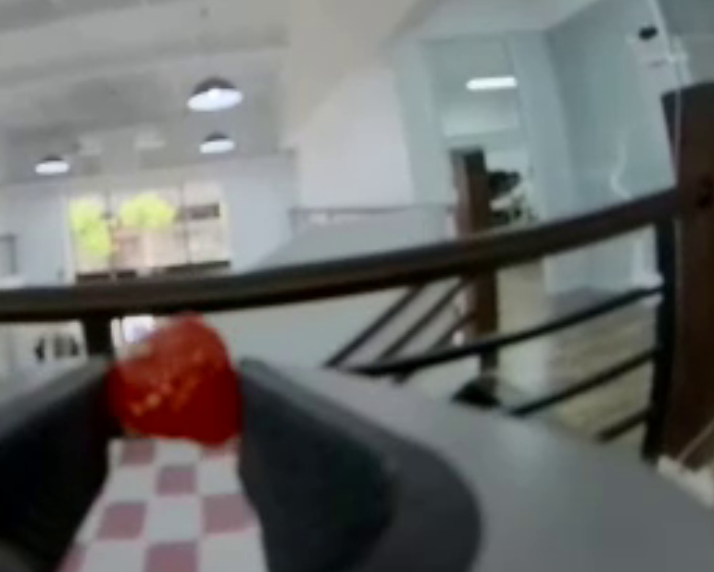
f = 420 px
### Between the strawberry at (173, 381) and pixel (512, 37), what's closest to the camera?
strawberry at (173, 381)

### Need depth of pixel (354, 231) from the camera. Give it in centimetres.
248.4

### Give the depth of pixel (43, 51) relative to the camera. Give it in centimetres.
338.4

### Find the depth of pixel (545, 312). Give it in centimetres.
388.3

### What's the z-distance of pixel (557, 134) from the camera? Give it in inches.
156.1

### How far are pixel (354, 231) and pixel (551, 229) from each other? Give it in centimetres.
157.8

